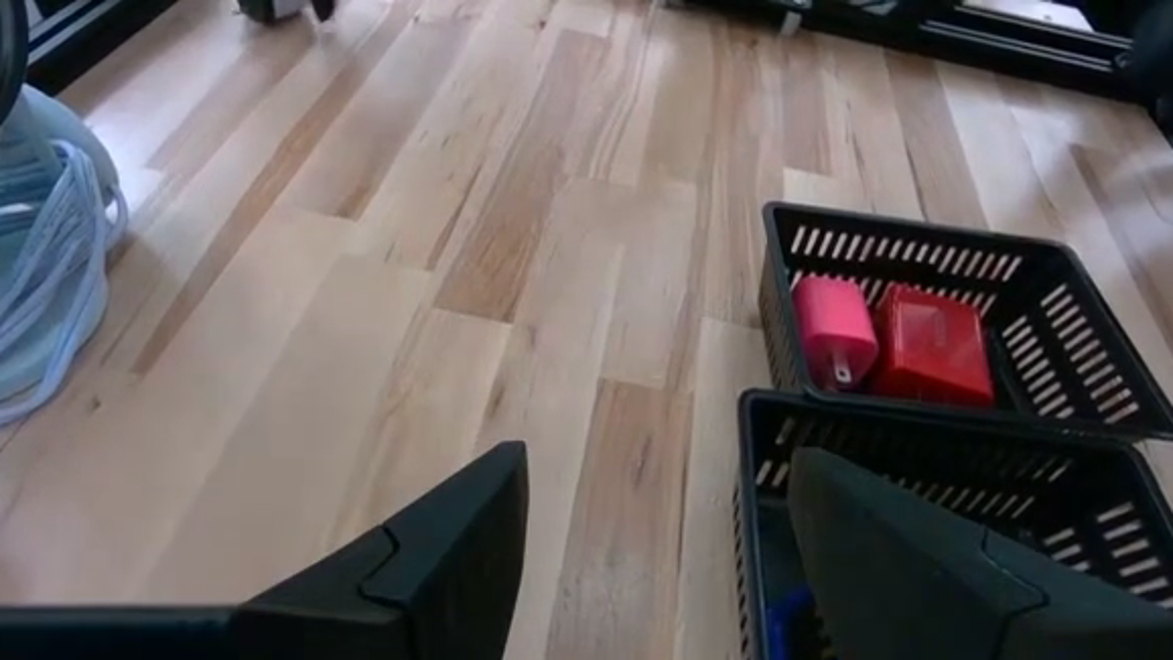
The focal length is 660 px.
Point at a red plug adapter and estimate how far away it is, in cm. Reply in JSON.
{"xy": [932, 372], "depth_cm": 29.2}
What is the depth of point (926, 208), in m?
0.42
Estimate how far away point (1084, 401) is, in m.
0.29
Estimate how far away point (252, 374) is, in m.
0.28
